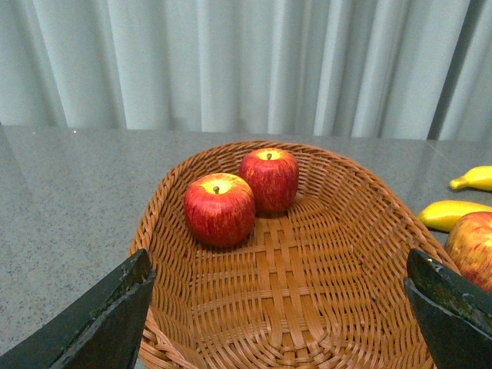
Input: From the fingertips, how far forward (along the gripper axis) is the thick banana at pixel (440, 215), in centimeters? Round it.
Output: The thick banana at pixel (440, 215) is 21 cm ahead.
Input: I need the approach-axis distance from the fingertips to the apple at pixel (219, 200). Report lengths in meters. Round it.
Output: Roughly 0.16 m.
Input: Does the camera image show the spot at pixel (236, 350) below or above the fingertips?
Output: The spot at pixel (236, 350) appears below the fingertips in the camera image.
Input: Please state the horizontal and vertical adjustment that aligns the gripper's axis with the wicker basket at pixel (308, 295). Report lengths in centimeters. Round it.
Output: To line the gripper up with the wicker basket at pixel (308, 295) in its own frame, it should move 4 cm to the right and 14 cm down.
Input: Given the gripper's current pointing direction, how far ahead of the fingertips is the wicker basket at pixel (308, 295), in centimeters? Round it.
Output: About 10 cm.
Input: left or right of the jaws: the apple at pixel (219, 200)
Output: The answer is left.
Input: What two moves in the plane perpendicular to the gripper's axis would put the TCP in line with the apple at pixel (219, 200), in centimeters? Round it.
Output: To line the gripper up with the apple at pixel (219, 200) in its own frame, it should move 3 cm to the left and 8 cm down.
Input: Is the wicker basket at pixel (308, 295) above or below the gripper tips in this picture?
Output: The wicker basket at pixel (308, 295) appears below the gripper tips in the picture.
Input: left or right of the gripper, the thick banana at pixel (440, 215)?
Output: Looks like right.
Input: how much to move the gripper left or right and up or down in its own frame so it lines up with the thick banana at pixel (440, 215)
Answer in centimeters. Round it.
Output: Aligning the claw with the thick banana at pixel (440, 215) in the end effector's frame takes 22 cm to the right and 13 cm down.
